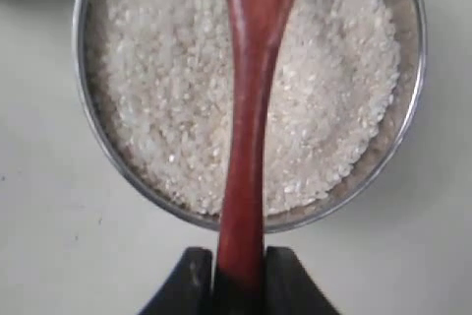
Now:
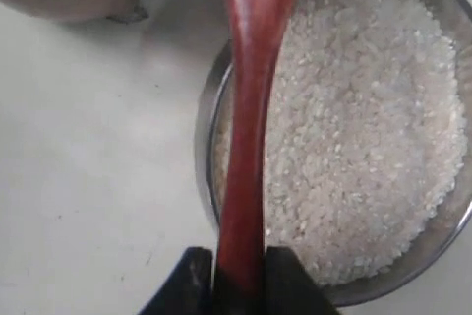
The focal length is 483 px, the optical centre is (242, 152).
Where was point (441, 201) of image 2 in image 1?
[380, 117]
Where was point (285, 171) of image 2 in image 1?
[185, 96]
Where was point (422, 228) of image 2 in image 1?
[362, 149]
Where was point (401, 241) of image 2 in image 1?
[338, 164]
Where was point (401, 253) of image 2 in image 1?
[340, 177]
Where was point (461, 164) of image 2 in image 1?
[397, 74]
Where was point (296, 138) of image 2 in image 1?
[190, 59]
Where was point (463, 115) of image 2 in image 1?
[391, 20]
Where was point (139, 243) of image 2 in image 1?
[84, 200]
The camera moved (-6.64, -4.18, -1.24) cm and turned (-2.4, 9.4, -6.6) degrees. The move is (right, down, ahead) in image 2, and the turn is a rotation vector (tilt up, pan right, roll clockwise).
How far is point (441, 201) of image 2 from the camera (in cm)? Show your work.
In image 1: (380, 117)
Lens distortion: small
Without the rotation = (380, 117) rotated by (2.4, -9.4, 6.6) degrees = (302, 109)
Shift in x = 302 - 441 = -139 px
Pixels from centre = 302 - 242 = 60 px
Depth = (focal length * move right - pixels from centre * move ahead) / shift = (483 * (-6.64) - 60 * (-1.24)) / (-139) = (-3207.12 - (-74.4)) / (-139) = -3132.72 / (-139) = 22.5 cm
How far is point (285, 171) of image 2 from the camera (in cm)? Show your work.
In image 1: (185, 96)
Lens distortion: small
Without the rotation = (185, 96) rotated by (2.4, -9.4, 6.6) degrees = (110, 62)
Shift in x = 110 - 285 = -175 px
Pixels from centre = 110 - 242 = -132 px
Depth = (focal length * move right - pixels from centre * move ahead) / shift = (483 * (-6.64) - (-132) * (-1.24)) / (-175) = (-3207.12 - 163.68) / (-175) = -3370.8 / (-175) = 19.3 cm
